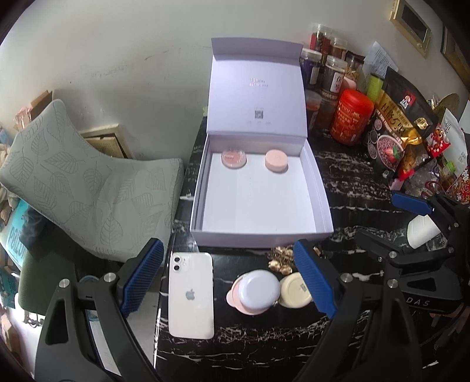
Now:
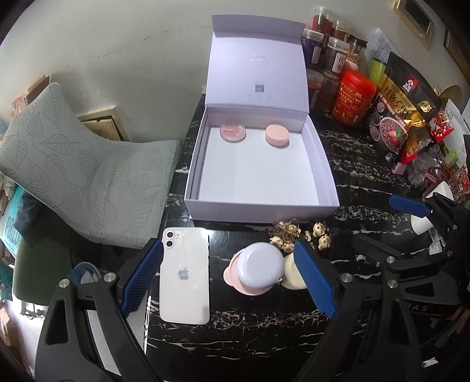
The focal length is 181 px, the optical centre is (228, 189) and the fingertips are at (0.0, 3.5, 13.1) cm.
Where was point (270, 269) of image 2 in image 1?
[267, 294]
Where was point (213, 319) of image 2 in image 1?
[217, 334]
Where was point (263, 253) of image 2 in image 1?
[261, 279]
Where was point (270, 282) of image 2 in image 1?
[267, 304]
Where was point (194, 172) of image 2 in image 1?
[198, 200]
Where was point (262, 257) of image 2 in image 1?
[260, 283]
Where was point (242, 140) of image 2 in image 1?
[242, 167]
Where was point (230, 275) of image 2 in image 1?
[232, 298]
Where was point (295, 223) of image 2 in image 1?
[292, 249]
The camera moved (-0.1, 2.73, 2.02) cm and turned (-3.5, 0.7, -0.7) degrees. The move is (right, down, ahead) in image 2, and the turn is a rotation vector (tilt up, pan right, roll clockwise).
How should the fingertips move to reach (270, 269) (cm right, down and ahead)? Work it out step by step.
Match in image 1: (267, 294)
Lens distortion: too large to triangulate
Depth by eye ≈ 15.6 cm
Right of the camera ≈ 4.0 cm
Down from the camera ≈ 7.6 cm
Offset = (right, down, depth) - fingertips = (4.0, 7.6, 15.6) - (0.0, 3.5, 13.1) = (4.0, 4.1, 2.5) cm
Between the fingers? no
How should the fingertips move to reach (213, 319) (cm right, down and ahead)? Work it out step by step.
Match in image 1: (217, 334)
Lens distortion: too large to triangulate
Depth by eye ≈ 19.1 cm
Right of the camera ≈ -1.9 cm
Down from the camera ≈ 17.1 cm
Offset = (right, down, depth) - fingertips = (-1.9, 17.1, 19.1) - (0.0, 3.5, 13.1) = (-1.9, 13.6, 6.0) cm
Between the fingers? no
